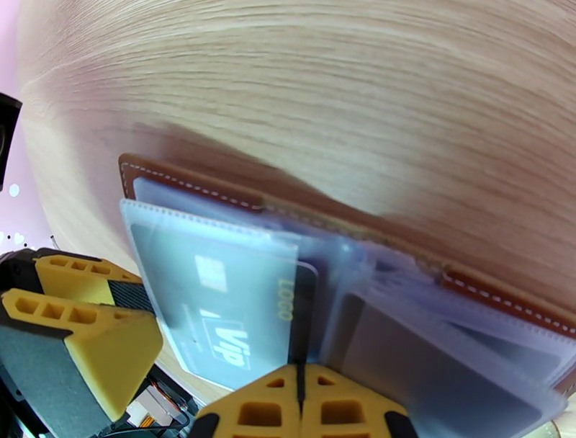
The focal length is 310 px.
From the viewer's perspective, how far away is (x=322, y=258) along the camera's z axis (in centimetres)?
6.6

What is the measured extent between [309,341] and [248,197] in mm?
42

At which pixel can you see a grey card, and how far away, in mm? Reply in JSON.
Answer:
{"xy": [216, 309], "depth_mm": 84}

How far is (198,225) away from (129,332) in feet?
0.17

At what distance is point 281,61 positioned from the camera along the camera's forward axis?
0.179 ft

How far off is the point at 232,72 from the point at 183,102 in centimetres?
2.1

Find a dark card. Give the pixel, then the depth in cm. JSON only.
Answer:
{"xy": [307, 302], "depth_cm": 7.2}

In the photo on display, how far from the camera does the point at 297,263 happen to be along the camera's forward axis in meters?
0.07

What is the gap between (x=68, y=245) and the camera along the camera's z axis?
0.29 meters

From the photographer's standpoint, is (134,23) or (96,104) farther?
(96,104)

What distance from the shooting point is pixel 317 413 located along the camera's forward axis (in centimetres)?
6.2

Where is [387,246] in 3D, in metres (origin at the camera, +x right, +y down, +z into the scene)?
(0.019, 0.004, 0.061)

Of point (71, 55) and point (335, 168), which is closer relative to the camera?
point (335, 168)

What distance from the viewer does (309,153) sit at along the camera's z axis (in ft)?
0.20

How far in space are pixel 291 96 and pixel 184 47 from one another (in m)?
0.04

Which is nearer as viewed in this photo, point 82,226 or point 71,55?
point 71,55

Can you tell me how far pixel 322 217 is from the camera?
6.6cm

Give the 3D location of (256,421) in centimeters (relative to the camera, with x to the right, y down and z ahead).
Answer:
(-1.1, 5.4, 7.0)

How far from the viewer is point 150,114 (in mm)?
84
